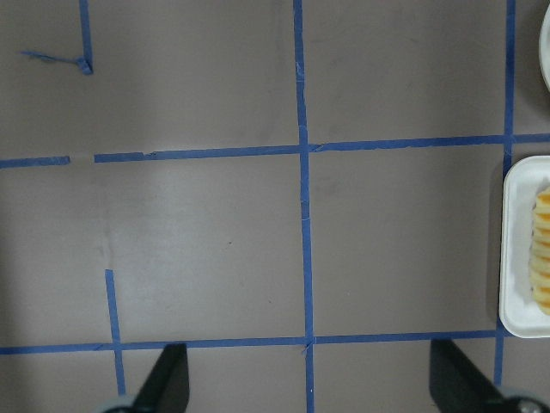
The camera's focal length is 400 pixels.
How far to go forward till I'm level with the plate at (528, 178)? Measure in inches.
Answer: approx. 12.5 in
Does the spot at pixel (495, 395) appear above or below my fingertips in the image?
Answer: below
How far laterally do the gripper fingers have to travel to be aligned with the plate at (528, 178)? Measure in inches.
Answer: right: 11.2 in
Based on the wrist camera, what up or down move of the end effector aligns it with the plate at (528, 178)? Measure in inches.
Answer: up: 2.5 in
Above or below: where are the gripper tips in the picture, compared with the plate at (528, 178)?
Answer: below
